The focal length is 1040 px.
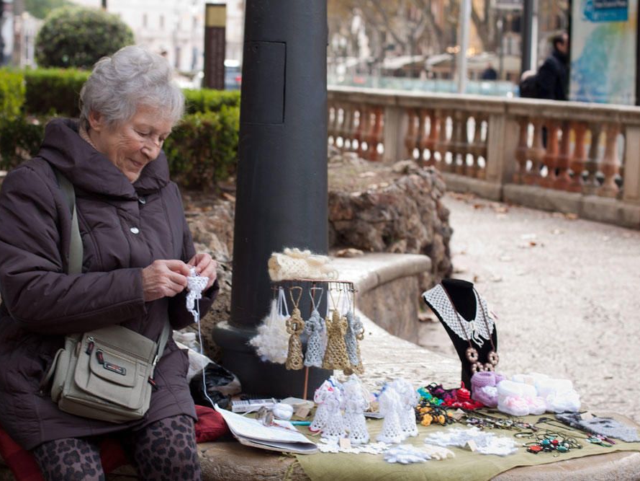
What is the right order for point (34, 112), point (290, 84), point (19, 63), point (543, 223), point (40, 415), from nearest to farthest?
point (40, 415), point (290, 84), point (543, 223), point (34, 112), point (19, 63)

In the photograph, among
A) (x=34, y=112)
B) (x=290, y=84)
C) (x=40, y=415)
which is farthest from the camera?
(x=34, y=112)

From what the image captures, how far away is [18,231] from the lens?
3210 millimetres

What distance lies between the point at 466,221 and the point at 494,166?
1.72m

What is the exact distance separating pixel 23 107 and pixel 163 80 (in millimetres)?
11346

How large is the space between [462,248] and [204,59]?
467 cm

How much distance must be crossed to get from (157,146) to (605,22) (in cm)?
1084

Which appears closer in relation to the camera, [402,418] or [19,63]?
[402,418]

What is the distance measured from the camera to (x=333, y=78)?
144 feet

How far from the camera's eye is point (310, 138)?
13.4 feet

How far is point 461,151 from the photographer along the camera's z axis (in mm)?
13766

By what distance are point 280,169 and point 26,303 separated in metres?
1.26

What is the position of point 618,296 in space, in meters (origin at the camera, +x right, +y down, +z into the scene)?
(2.36, 0.44, 8.29)

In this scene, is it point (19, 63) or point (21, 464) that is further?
point (19, 63)

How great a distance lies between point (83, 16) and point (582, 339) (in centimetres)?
1282

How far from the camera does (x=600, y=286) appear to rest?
339 inches

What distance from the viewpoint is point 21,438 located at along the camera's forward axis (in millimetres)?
3243

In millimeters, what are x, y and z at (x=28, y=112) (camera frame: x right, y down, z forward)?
(-4107, -1795, 14647)

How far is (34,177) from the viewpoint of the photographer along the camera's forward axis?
328 cm

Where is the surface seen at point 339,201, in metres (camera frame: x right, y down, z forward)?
(0.14, -0.28, 7.54)

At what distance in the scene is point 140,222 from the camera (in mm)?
3499

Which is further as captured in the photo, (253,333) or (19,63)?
(19,63)

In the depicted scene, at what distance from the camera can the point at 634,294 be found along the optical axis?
836 centimetres
